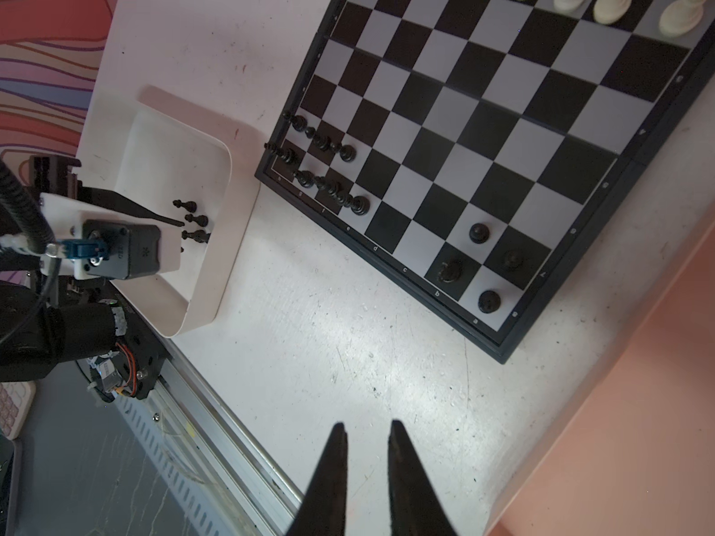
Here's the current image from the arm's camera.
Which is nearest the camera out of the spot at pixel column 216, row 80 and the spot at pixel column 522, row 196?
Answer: The spot at pixel column 522, row 196.
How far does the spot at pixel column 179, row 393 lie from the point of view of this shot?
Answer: 13.8 inches.
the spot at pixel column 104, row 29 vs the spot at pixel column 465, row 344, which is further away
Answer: The spot at pixel column 104, row 29.
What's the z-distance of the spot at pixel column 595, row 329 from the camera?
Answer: 7.0 inches.
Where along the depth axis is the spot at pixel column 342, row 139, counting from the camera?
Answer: 9.4 inches.
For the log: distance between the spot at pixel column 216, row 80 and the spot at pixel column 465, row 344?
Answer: 14.3 inches.
